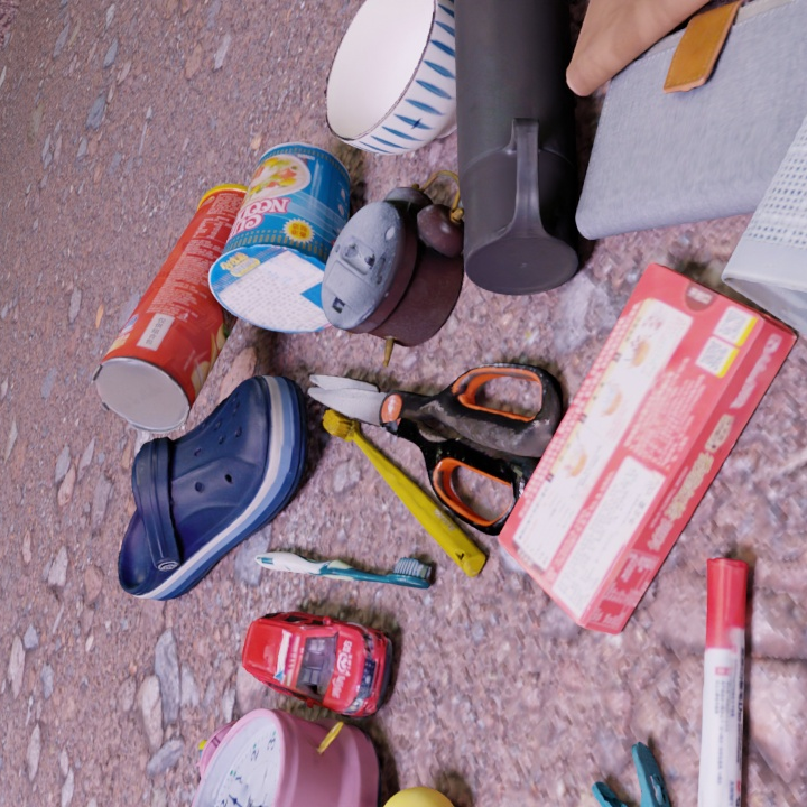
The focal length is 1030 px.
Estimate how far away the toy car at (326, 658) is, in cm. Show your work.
Edge pixels: (244, 639), (390, 681)
Real size across the line of sight ~ 8.8 cm
Size in pixels = sqrt((390 - 244)**2 + (681 - 639)**2) = 152 px
Distance from the camera = focal length * real size / size in pixels = 1030 * 8.8 / 152 = 59.6 cm
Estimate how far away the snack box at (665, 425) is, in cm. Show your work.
Edge pixels: (726, 296), (555, 603)
Real size across the line of sight ~ 15.6 cm
Size in pixels = sqrt((726 - 555)**2 + (603 - 296)**2) = 351 px
Distance from the camera = focal length * real size / size in pixels = 1030 * 15.6 / 351 = 45.8 cm
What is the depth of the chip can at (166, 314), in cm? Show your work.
Edge pixels: (245, 187), (126, 422)
Real size across the line of sight ~ 19.5 cm
Size in pixels = sqrt((245 - 126)**2 + (422 - 187)**2) = 263 px
Distance from the camera = focal length * real size / size in pixels = 1030 * 19.5 / 263 = 76.4 cm
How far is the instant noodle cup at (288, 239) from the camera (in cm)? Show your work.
Edge pixels: (299, 143), (263, 329)
Real size across the line of sight ~ 13.5 cm
Size in pixels = sqrt((299 - 263)**2 + (329 - 143)**2) = 189 px
Distance from the camera = focal length * real size / size in pixels = 1030 * 13.5 / 189 = 73.6 cm
